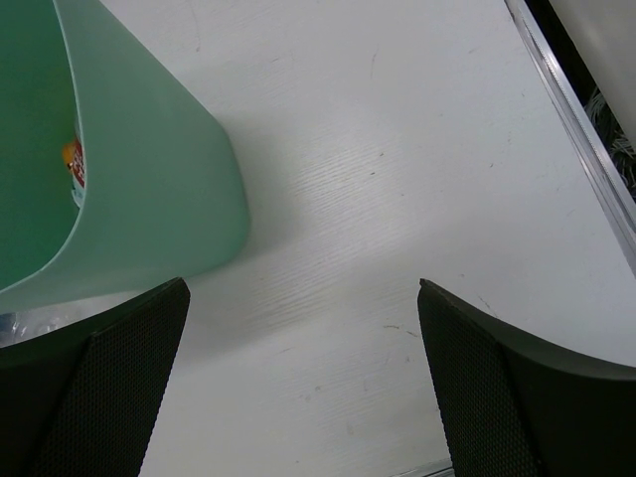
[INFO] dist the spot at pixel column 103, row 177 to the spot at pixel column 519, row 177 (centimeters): 36.5
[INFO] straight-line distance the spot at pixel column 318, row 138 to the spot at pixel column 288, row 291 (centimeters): 16.9
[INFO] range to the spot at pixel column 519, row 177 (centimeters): 38.5
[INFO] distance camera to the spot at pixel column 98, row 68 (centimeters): 20.0
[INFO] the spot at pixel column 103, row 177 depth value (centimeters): 18.9
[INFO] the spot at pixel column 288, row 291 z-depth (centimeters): 42.1
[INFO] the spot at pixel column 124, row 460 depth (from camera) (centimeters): 10.3
